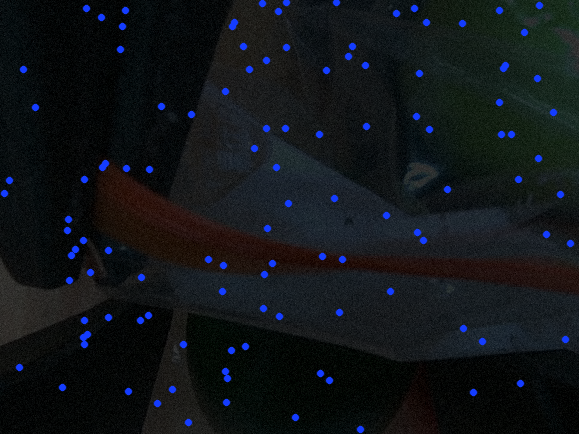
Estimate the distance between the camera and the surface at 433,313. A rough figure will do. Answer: 8 cm
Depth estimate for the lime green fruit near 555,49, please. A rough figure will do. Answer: 11 cm
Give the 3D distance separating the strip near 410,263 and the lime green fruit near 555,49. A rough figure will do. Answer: 7 cm
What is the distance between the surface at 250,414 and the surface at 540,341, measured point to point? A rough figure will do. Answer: 7 cm
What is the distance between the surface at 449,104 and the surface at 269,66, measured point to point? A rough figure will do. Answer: 7 cm
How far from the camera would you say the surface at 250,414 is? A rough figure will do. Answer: 11 cm
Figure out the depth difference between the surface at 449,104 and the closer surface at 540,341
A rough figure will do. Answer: 3 cm
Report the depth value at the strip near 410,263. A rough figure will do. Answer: 7 cm
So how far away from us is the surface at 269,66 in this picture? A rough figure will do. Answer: 16 cm
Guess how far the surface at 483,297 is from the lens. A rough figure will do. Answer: 8 cm
